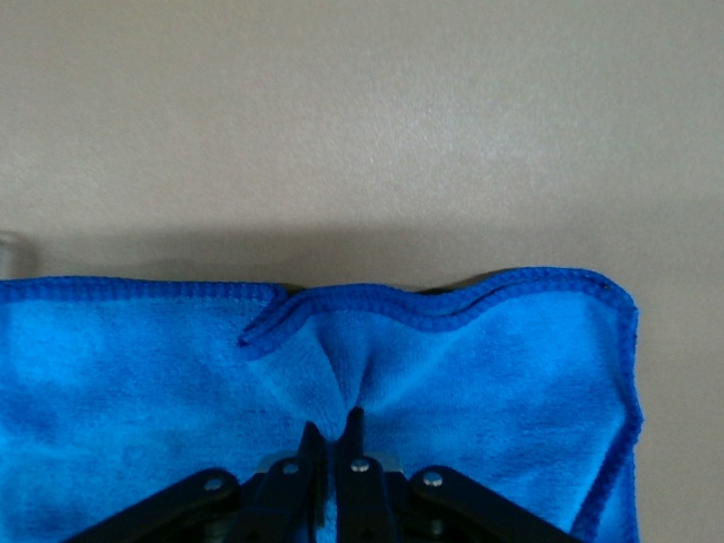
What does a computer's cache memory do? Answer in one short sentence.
It keeps frequently used data close at hand so the processor can get to it faster.

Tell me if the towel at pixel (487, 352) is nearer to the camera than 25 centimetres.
Yes

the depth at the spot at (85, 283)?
14.4 centimetres

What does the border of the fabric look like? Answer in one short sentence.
It has a darker blue stitched edging running along it.

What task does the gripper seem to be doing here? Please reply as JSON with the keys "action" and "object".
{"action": "gripping, possibly to fold or move", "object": "blue cloth"}

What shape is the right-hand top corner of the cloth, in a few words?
Rounded corner

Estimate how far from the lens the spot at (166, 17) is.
13.7 centimetres

